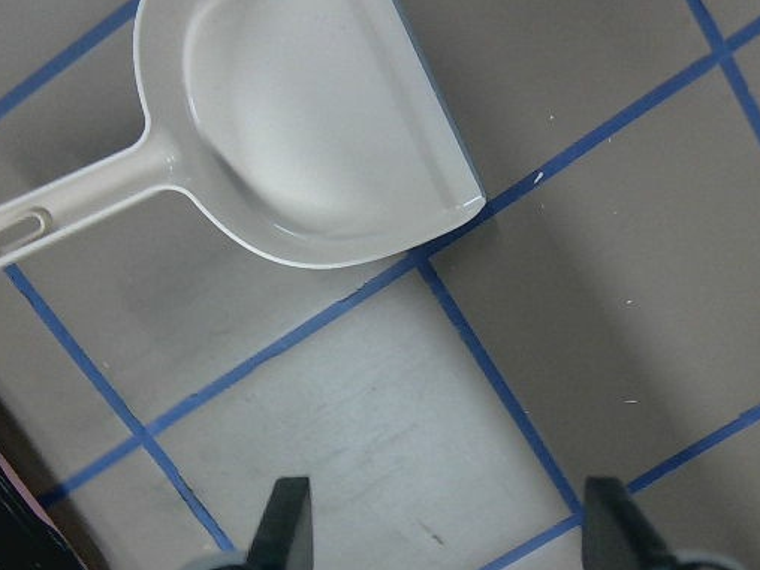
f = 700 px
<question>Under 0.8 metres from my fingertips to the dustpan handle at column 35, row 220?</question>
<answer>Yes.</answer>
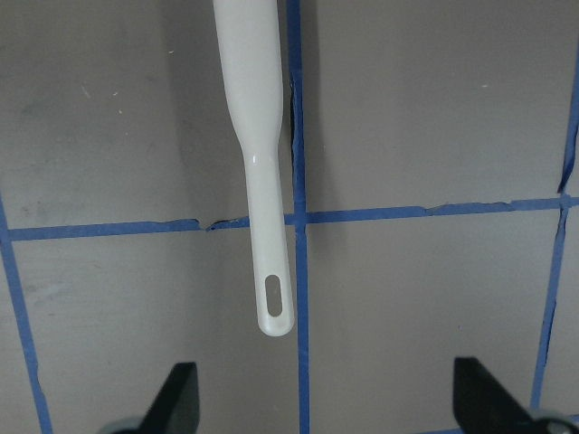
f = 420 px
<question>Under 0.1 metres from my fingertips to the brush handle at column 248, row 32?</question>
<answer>No.</answer>
